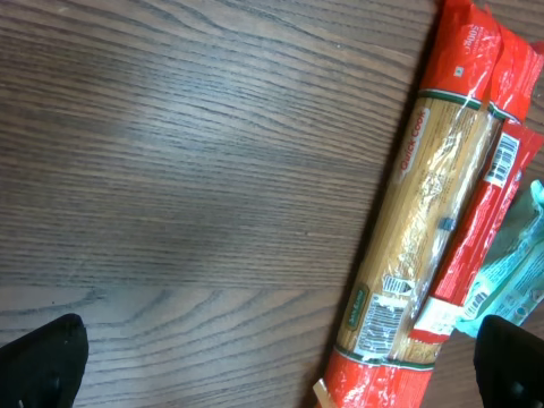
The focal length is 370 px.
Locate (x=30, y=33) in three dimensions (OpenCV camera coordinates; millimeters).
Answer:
(-110, -78, 167)

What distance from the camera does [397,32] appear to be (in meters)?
0.233

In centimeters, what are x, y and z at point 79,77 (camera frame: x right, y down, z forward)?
(-9.3, -6.1, 17.8)

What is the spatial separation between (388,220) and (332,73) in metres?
0.101

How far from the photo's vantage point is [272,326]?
0.250 meters

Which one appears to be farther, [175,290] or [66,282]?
[175,290]

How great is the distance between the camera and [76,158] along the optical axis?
18.5 cm

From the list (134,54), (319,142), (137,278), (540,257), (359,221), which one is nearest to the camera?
(134,54)

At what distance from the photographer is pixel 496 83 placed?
22.8cm

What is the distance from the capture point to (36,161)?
180mm

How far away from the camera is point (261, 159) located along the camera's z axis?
0.721 feet

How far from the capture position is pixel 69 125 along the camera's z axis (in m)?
0.181

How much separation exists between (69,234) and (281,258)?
0.124 m

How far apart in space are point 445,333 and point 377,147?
0.140 meters

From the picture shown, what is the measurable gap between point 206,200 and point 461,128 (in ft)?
0.535

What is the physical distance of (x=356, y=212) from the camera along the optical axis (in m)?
0.252

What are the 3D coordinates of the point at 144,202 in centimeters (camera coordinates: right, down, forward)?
(-7.0, -0.1, 20.2)

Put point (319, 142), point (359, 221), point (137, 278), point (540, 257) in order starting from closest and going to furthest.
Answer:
point (137, 278) → point (319, 142) → point (359, 221) → point (540, 257)

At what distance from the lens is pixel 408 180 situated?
236 mm

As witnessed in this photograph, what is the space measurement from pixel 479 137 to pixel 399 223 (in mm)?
74

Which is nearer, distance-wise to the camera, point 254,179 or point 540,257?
point 254,179

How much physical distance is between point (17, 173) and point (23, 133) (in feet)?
0.066
